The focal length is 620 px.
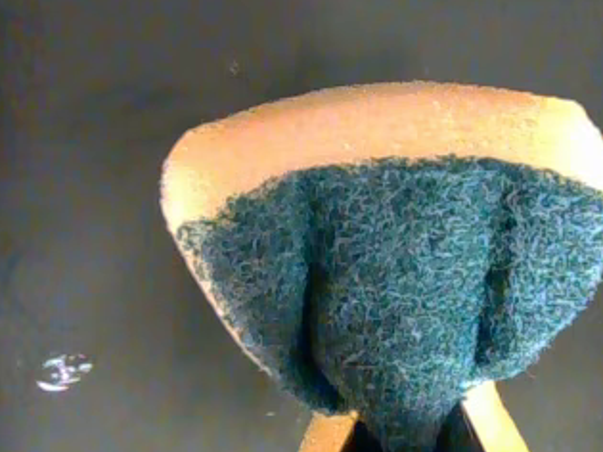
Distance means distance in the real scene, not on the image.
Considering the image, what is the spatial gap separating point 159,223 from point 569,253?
9.1 centimetres

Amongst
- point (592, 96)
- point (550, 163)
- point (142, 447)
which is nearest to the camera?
point (550, 163)

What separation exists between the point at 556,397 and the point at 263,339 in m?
0.096

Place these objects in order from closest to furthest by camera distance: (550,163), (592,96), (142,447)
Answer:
(550,163) → (592,96) → (142,447)

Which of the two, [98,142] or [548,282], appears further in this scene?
[98,142]

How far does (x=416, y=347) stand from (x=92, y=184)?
0.290 ft

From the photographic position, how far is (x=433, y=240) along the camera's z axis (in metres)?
0.072

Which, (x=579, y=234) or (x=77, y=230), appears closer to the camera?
(x=579, y=234)

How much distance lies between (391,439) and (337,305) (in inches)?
0.69

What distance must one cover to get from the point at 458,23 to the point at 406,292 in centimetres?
7.7

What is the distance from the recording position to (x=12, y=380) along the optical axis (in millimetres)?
149

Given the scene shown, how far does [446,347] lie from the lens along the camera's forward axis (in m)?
0.076

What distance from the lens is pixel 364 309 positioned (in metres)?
0.075

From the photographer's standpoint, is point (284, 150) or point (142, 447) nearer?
point (284, 150)

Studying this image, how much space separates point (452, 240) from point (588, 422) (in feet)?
0.330

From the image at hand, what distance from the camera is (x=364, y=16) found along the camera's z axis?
0.423ft

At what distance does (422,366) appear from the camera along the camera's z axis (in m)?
0.076

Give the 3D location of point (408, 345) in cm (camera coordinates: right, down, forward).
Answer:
(1.3, 1.5, 7.6)

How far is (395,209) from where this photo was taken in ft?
0.234

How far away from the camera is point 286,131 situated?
0.077 m

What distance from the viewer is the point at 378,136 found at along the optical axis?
7.2 cm

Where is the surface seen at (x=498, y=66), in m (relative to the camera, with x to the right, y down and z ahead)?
(0.043, -0.035, 0.129)

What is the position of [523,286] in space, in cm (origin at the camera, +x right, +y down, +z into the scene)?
(2.8, 0.8, 7.4)
